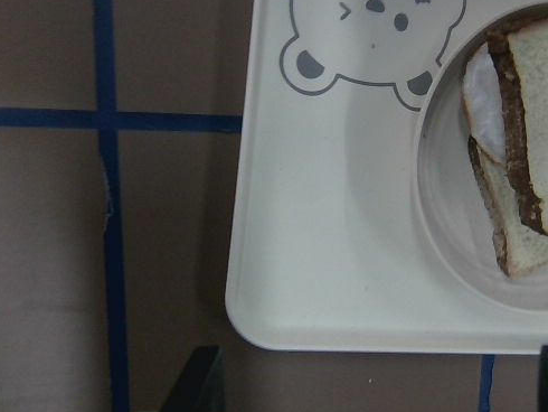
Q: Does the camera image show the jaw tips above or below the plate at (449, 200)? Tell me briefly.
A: In the camera image, the jaw tips are below the plate at (449, 200).
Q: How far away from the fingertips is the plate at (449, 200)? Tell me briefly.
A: I estimate 19.5 centimetres.
